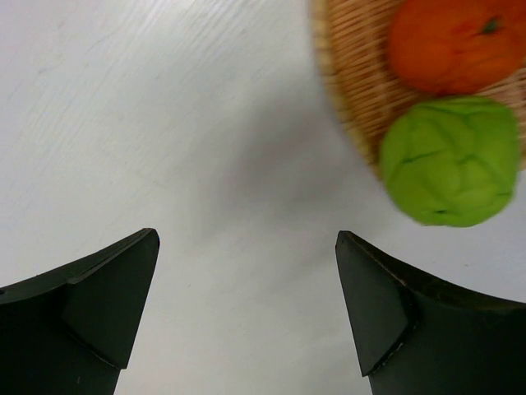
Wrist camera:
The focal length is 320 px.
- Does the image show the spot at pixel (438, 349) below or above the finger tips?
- The spot at pixel (438, 349) appears below the finger tips in the image.
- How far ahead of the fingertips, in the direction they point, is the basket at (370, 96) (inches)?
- About 3.8 in, forward only.
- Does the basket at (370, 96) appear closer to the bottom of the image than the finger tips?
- No.
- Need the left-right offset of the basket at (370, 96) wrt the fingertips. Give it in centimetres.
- Around 7.6 cm to the right.
